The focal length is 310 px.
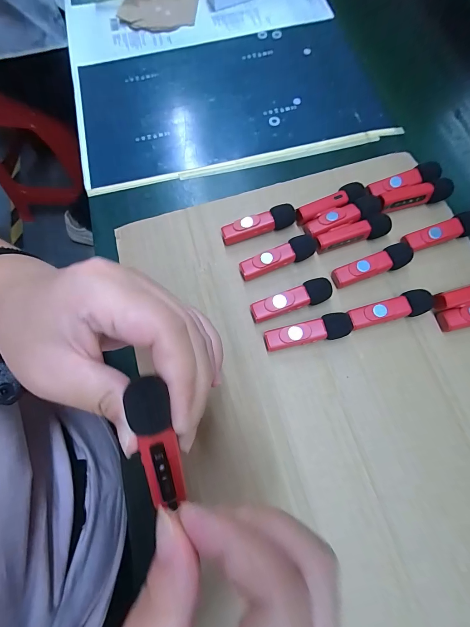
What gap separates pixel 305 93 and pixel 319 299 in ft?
1.083

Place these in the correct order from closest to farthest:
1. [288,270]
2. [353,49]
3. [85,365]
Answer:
1. [85,365]
2. [288,270]
3. [353,49]

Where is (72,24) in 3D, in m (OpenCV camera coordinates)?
(-0.255, -0.453, 0.484)

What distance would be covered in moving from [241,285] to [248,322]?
0.034m

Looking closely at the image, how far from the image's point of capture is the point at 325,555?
0.111 metres

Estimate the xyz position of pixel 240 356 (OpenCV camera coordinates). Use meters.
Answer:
(0.004, 0.033, 0.238)

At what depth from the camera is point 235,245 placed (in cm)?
27.3

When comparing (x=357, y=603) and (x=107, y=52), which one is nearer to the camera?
(x=357, y=603)

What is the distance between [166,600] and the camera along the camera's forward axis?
10.0cm

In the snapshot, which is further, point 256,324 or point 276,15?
point 276,15

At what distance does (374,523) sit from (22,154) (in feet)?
5.399

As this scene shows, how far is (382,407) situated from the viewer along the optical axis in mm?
224

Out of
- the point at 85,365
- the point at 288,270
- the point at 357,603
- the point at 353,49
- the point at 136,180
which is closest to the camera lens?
the point at 85,365

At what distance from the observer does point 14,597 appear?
195mm

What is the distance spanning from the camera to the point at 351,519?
0.203m

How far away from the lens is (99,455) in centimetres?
32.4

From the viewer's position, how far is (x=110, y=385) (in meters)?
0.135

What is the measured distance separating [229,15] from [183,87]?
15.9 centimetres

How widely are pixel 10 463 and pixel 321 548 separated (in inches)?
8.21

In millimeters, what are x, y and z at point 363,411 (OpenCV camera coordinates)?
(93, 71, 224)

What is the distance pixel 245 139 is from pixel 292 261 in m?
0.224

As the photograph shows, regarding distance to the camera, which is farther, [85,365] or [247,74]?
[247,74]

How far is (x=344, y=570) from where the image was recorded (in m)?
0.193
